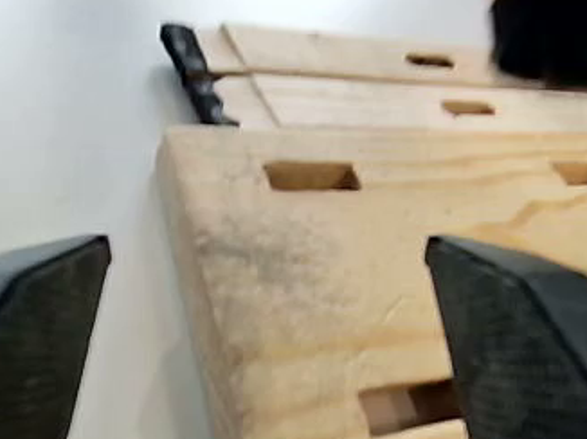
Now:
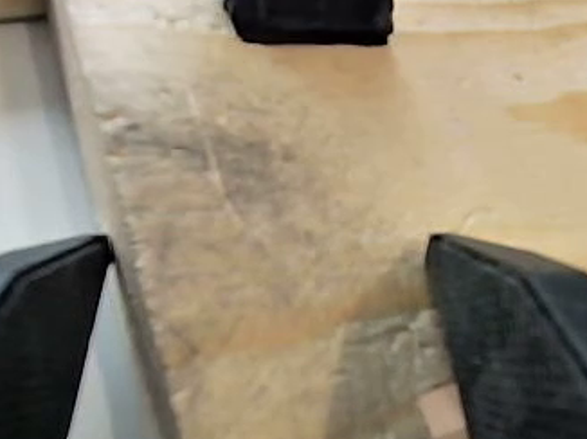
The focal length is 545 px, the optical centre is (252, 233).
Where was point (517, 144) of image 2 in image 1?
hidden
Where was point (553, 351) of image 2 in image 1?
on the gripper
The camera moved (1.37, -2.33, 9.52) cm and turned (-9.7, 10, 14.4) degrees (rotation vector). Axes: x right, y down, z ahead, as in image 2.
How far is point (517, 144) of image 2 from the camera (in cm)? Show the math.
Match in image 1: hidden, so can't triangulate
Depth ≈ 12.6 cm
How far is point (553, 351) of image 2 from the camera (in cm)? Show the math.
Match in image 1: it moves with the camera, so can't triangulate
Depth ≈ 6.2 cm
